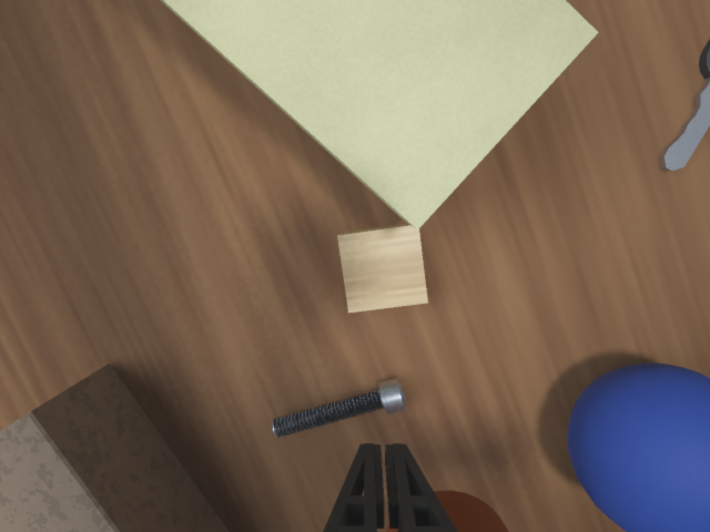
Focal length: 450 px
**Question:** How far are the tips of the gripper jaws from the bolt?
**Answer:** 6 cm

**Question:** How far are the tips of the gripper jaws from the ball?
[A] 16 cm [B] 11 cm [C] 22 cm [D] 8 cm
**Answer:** D

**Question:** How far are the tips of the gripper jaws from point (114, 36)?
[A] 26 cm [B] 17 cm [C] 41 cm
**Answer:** B

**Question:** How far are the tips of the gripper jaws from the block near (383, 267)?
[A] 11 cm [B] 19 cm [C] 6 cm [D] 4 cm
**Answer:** C

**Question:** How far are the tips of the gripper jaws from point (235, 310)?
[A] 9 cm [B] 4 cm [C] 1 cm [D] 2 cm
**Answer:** A

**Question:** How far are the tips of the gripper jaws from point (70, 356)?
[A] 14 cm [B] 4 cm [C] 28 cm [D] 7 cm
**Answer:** A

